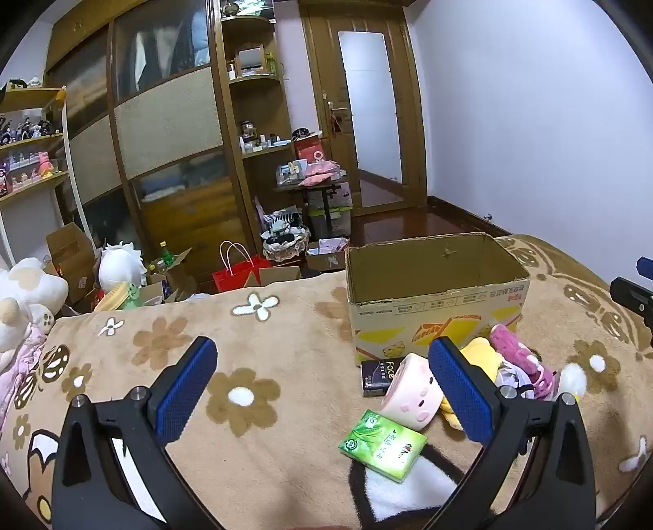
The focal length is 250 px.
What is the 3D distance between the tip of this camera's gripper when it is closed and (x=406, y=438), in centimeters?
16.8

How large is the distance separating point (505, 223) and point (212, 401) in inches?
70.49

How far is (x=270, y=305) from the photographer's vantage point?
474 mm

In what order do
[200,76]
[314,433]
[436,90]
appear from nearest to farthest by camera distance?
1. [314,433]
2. [200,76]
3. [436,90]

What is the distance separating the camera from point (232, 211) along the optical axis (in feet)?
4.493

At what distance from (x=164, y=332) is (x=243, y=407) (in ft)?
0.901

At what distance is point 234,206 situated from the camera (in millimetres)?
1354

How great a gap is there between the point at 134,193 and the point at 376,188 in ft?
6.222

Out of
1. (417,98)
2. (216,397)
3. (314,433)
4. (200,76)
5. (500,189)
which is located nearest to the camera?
(314,433)

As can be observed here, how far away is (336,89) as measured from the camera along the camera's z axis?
5.300 ft

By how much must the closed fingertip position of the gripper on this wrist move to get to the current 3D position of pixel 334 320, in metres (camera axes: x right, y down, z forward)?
(0.019, 0.056, 0.281)

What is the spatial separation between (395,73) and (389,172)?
3.020 feet

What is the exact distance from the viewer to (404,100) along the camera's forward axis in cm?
172.1

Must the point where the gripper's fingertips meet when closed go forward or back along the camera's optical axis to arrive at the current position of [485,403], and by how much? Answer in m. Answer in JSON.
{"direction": "back", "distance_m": 0.073}

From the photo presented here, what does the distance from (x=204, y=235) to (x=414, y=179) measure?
1.790m

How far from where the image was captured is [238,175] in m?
1.228

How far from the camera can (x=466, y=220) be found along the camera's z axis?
1.747 m

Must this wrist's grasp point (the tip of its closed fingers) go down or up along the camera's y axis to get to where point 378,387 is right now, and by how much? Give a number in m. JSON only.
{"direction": "down", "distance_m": 0.109}

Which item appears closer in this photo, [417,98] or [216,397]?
[216,397]

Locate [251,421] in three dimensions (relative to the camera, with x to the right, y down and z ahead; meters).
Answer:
(-0.089, 0.193, 0.260)

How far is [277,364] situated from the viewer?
0.348 meters

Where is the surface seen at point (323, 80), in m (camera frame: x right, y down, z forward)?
(-0.003, -1.433, 1.560)

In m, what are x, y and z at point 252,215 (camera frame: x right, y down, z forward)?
(-0.400, -0.286, 1.355)

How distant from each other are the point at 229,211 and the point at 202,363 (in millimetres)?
1417

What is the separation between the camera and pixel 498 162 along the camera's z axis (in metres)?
1.246

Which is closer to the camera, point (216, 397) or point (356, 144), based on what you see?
point (216, 397)

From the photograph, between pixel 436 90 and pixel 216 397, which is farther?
pixel 436 90
